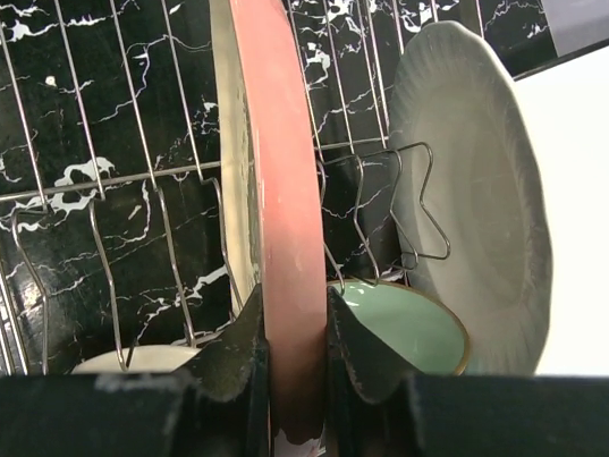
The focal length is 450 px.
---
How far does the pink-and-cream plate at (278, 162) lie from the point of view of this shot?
0.097 m
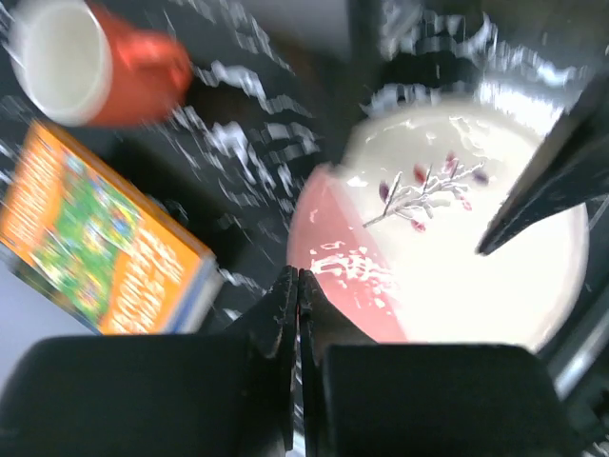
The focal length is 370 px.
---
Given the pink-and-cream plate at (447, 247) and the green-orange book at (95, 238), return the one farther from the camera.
the green-orange book
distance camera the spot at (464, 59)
0.272 m
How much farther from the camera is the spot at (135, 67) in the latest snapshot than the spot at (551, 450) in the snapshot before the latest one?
0.233 m
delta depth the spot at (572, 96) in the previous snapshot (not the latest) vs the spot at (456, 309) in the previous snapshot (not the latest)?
0.090 m
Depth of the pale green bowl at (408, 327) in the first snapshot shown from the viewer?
0.273 m
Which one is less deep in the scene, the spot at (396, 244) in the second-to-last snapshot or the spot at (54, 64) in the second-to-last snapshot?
the spot at (54, 64) in the second-to-last snapshot
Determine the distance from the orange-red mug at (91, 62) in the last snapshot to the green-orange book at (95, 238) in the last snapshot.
0.148 m
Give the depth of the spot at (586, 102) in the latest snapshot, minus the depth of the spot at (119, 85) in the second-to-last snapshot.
-0.163 m
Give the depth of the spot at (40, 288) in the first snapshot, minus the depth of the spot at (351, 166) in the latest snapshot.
-0.041 m
